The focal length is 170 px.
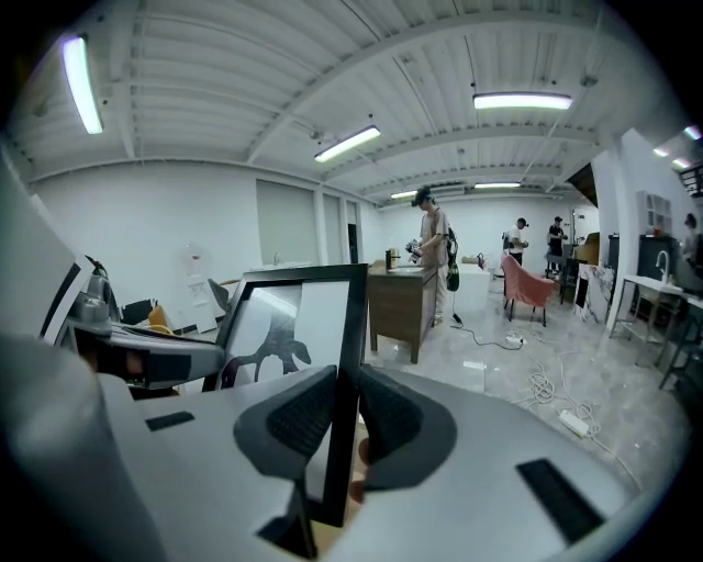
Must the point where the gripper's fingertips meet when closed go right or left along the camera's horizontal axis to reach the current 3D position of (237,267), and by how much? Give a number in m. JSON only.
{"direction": "left", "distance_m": 1.888}

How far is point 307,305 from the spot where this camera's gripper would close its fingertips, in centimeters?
5.3

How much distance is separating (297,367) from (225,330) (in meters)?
0.095

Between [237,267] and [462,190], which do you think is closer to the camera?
[237,267]

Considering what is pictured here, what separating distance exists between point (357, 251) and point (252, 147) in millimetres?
3827

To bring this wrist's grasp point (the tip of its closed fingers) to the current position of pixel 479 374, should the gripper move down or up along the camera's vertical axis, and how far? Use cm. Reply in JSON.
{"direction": "down", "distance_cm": 61.5}

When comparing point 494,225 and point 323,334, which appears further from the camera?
point 494,225

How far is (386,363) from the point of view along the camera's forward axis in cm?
131.2

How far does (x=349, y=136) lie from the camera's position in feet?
5.893

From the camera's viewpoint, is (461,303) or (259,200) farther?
(259,200)

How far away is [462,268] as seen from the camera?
2567 millimetres

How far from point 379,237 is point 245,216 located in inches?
160.27

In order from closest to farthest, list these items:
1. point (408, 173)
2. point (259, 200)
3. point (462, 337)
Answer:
point (462, 337) < point (259, 200) < point (408, 173)

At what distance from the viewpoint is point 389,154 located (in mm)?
2527

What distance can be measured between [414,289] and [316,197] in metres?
3.611

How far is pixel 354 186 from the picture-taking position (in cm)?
428.8

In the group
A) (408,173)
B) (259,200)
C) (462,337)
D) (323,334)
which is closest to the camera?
(323,334)

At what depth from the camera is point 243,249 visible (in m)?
2.527

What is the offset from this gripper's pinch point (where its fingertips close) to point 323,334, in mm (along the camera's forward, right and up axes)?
(13, -13, 18)

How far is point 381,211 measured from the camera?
17.029ft

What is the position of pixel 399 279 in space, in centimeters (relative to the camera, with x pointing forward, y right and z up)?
(119.4, 36.4, 6.0)

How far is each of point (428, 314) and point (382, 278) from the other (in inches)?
23.75

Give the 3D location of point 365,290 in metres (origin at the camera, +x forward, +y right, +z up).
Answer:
(0.127, 0.012, -0.002)

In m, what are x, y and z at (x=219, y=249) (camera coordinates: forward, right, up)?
(2.211, -2.087, 0.606)

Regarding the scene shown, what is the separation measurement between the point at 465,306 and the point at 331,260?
11.090 feet

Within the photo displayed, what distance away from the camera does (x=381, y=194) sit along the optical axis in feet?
15.569

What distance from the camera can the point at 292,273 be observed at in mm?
144
